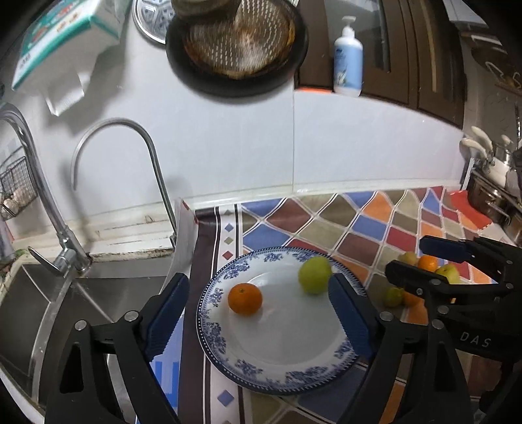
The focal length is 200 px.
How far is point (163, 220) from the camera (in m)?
0.39
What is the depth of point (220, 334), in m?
0.20
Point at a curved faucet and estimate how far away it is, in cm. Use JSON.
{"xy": [115, 121], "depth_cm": 16.7}
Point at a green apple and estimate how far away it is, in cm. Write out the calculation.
Position in the image: (314, 274)
Opposite edges: (298, 281), (331, 269)
Size in the image = √((331 - 298)² + (281 - 269)²) = 35 px
Physical size ≈ 4.4 cm
Depth = focal length · physical size / size in the image = 200 · 4.4 / 35 = 25.1 cm
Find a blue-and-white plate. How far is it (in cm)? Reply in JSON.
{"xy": [292, 346], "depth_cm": 19.3}
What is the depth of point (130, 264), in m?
0.34
